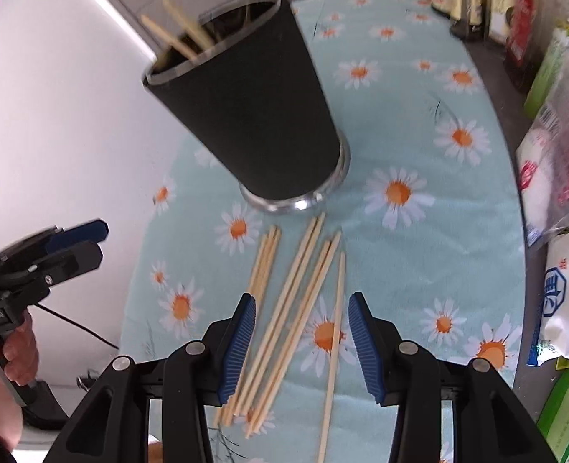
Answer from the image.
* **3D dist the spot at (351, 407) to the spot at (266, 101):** 221 mm.
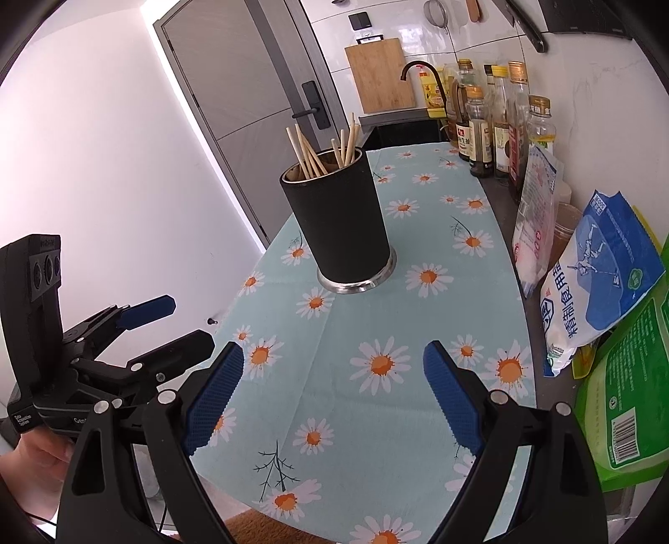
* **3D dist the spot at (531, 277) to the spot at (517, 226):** 77 mm.
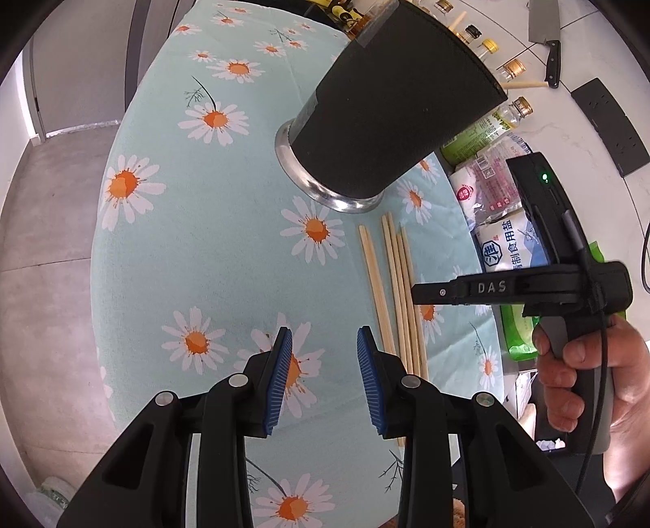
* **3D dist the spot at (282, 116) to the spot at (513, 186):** 319 mm.
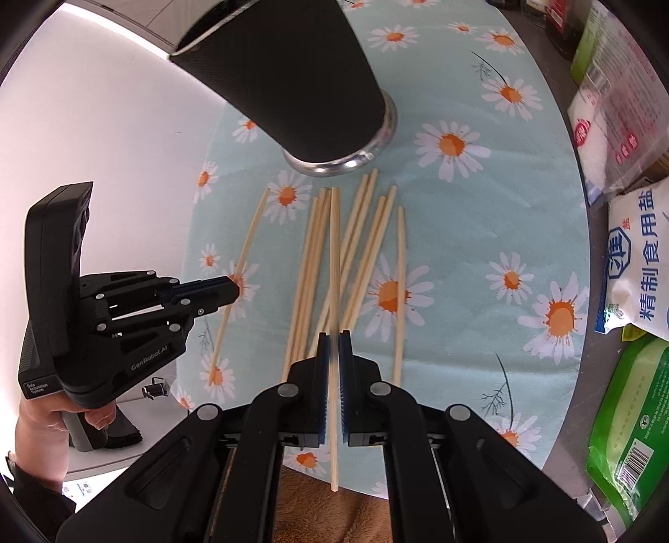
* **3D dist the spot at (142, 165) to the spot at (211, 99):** 685 mm.
